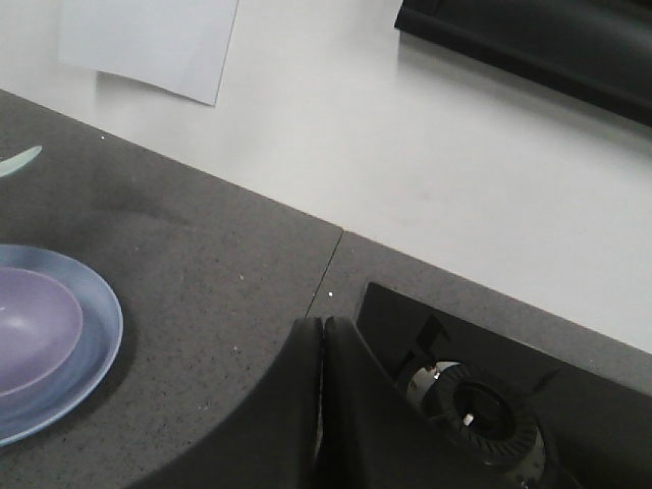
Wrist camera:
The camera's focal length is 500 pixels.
does the surface at [432, 340] exceed 0.3 metres in distance from the camera
Write 1 for yes and 0 for no.
Answer:
1
Report the point-to-point distance between the surface at [170, 194] and the surface at [519, 448]. Round it.
Answer:
0.52 metres
how far away is the surface at [519, 448] from the camera in this shot
Round it.
Answer:
0.47 metres
In the actual world, the surface at [432, 340] is how far from the surface at [398, 351]? Round it.
Answer:
0.04 metres
what depth is the surface at [413, 453] at
Round it.
Answer:
0.07 metres
